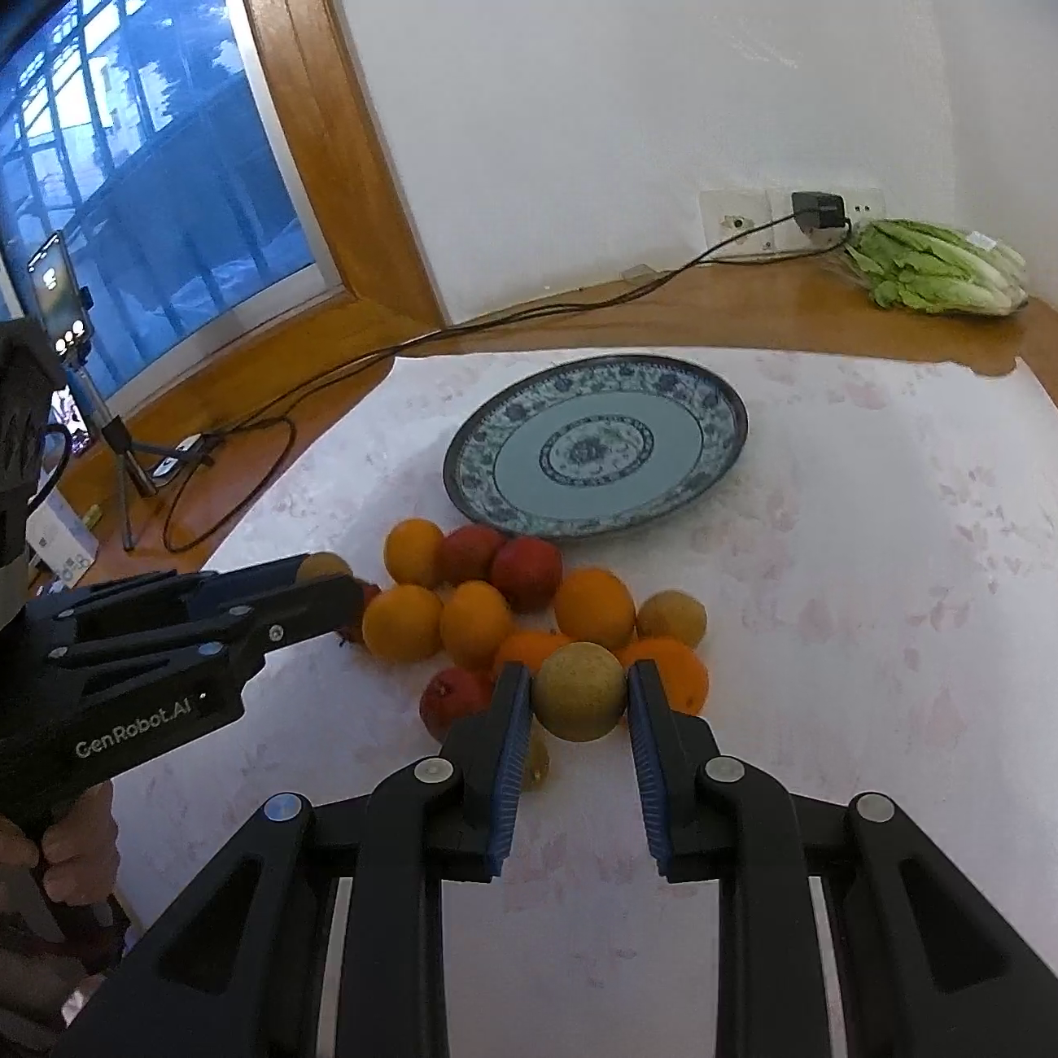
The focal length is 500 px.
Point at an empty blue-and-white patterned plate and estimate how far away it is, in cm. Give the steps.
Pixel: (727, 410)
Endpoints: (443, 480), (746, 413)
Size in the image = √((746 - 443)² + (480 - 413)²) = 310 px
Physical size ≈ 17.4 cm
Depth = focal length · physical size / size in the image = 500 · 17.4 / 310 = 28.1 cm
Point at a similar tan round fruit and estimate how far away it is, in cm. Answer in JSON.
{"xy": [579, 691], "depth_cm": 10.9}
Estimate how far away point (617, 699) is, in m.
0.111
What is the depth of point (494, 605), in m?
0.197
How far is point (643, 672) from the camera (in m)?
0.109
